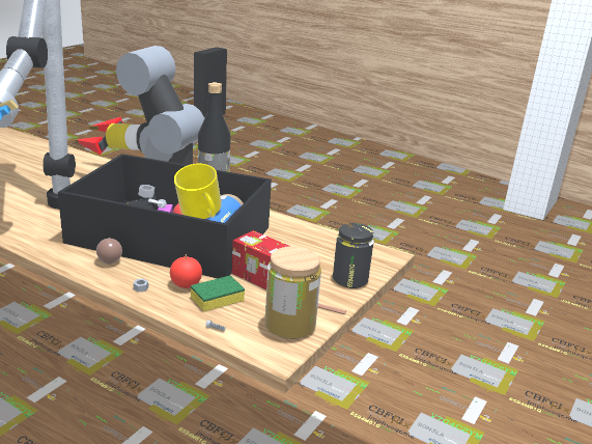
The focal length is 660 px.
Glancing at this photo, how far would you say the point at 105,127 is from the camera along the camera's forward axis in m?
1.70

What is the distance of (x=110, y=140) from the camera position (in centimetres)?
163.6

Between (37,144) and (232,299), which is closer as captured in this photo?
(232,299)

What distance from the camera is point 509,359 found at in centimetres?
218.0

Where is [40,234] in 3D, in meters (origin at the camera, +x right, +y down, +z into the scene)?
(-0.561, 0.028, 1.396)

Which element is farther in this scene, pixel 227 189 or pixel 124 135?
pixel 124 135

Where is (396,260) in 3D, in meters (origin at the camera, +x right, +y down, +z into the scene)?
(0.210, 0.082, 1.406)

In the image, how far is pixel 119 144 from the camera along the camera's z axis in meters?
1.63

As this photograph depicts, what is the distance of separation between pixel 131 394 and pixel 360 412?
0.66 metres

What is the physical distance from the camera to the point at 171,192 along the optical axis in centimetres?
153.7

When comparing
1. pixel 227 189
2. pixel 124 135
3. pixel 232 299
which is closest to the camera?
pixel 232 299

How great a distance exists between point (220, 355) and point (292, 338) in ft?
0.42

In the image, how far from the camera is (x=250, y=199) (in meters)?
1.35

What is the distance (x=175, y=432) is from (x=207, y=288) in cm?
72.9

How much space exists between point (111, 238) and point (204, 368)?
80.3cm

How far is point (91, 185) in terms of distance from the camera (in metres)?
1.42

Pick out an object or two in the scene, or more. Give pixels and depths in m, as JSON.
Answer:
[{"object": "jar", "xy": [353, 255], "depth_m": 1.253}, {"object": "ball", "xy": [109, 251], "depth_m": 1.275}, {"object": "sponge", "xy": [217, 293], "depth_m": 1.185}]

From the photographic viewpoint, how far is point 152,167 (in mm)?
1525
